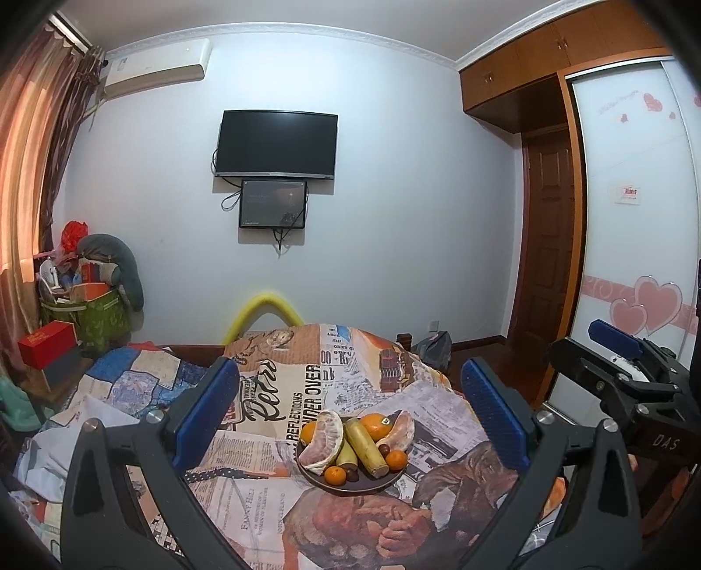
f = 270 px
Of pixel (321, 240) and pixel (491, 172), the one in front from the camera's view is pixel (321, 240).
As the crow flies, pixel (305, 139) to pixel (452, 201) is 117 centimeters.
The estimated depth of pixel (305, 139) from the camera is 145 centimeters.
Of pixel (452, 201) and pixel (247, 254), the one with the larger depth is pixel (452, 201).
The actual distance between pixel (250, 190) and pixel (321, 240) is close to 54 centimeters.
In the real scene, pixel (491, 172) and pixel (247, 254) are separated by 204 centimeters, point to point.
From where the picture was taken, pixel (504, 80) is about 124 centimeters away.
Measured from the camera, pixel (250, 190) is 142 centimeters away.
